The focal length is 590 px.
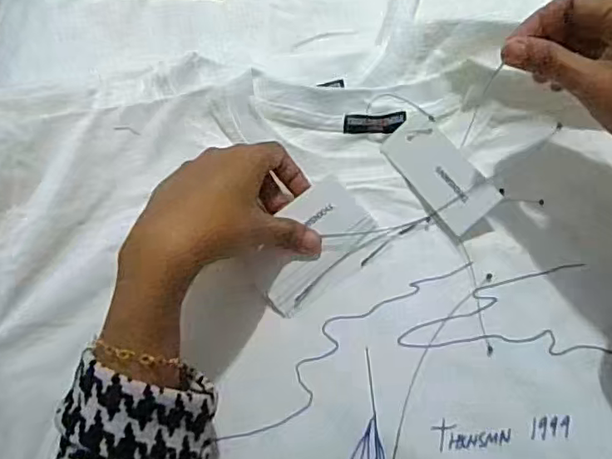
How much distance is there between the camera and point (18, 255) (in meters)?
0.384

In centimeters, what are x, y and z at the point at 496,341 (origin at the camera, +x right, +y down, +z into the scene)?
(12.1, 7.1, 36.5)

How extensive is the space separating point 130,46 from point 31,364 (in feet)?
0.848

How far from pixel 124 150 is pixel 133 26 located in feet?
0.419

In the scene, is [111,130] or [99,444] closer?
[99,444]

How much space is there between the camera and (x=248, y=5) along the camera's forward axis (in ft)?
1.623

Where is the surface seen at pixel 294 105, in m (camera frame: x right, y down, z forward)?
(-0.008, -0.092, 0.434)

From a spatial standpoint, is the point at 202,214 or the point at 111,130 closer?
the point at 202,214

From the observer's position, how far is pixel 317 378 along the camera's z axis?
37.5 centimetres

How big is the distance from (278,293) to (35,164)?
0.602 feet

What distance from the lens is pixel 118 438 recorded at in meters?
0.300

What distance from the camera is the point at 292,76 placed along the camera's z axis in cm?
43.8

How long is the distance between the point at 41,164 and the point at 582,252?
366 mm

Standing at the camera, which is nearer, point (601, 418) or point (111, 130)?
point (601, 418)

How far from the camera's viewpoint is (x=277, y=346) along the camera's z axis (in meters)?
0.389

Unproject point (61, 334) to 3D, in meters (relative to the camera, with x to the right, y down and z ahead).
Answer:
(-0.158, 0.068, 0.388)

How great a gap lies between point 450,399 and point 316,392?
0.083 m

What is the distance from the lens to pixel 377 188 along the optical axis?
411 mm

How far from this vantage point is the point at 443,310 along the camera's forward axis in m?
0.376

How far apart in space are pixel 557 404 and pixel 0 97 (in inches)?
16.53

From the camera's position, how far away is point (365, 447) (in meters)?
0.351

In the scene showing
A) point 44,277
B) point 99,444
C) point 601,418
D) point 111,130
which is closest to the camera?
point 99,444

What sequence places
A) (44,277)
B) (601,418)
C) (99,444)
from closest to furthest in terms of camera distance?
(99,444)
(601,418)
(44,277)
